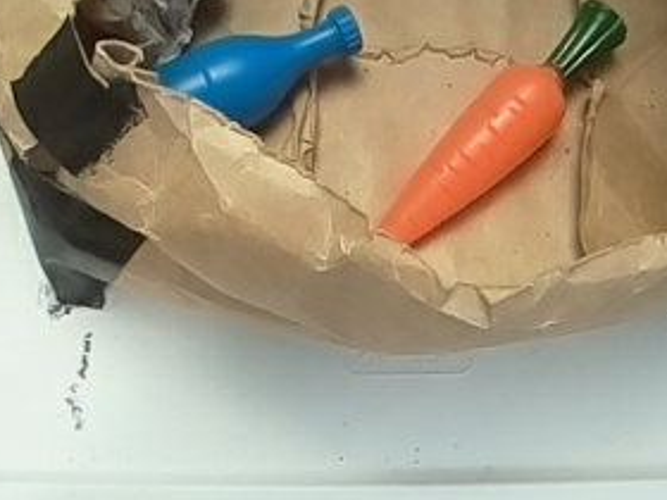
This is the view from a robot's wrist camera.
**Need depth of the bag seen at column 298, row 227 from the camera. Measure in meters. Return JSON.**
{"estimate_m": 0.171}

**Guess how far the point at column 132, row 105 is from the lens. Measure in meters. Return JSON.**
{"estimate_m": 0.175}

**Find the distance between the point at column 113, row 284 and the camera. Measure in meters. Return JSON.**
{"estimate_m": 0.279}

**I'm trying to tell which is farther from the camera, the point at column 306, row 70 or the point at column 284, row 291. Return JSON.**
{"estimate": "point at column 306, row 70"}

